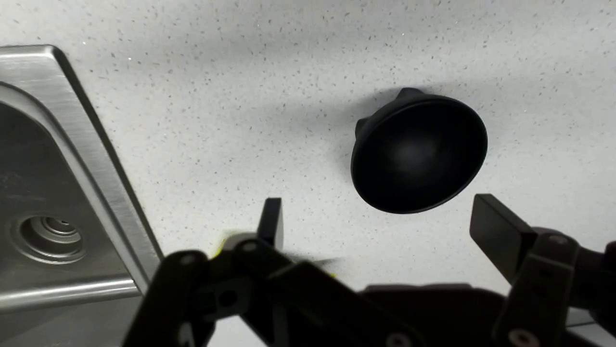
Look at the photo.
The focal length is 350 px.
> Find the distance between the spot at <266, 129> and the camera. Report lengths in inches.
13.5 in.
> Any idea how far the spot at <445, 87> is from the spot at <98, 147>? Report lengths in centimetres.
33.4 cm.
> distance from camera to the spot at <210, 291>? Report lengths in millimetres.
102 mm.
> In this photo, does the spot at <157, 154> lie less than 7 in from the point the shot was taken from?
Nope.
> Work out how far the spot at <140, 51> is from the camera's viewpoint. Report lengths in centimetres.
28.7 cm.
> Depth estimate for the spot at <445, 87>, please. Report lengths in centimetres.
34.0 cm.
